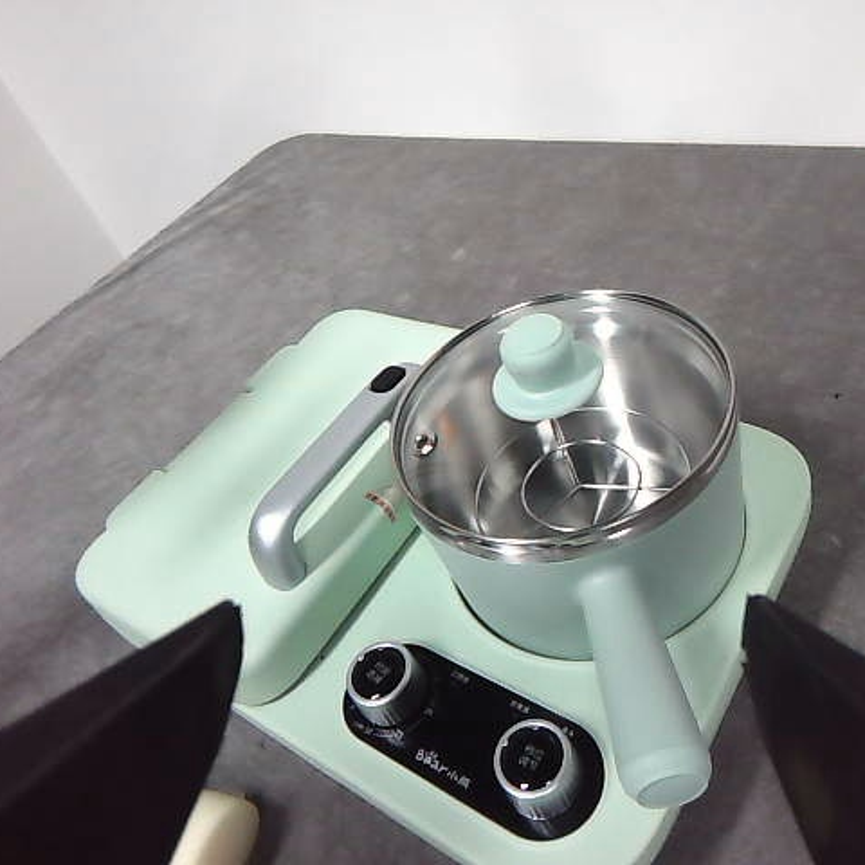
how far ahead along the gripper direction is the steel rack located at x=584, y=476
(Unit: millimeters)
243
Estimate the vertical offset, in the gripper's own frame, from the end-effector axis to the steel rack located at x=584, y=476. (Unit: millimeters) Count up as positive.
-86
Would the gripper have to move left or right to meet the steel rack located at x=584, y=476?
right
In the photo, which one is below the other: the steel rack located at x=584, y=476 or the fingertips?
the fingertips
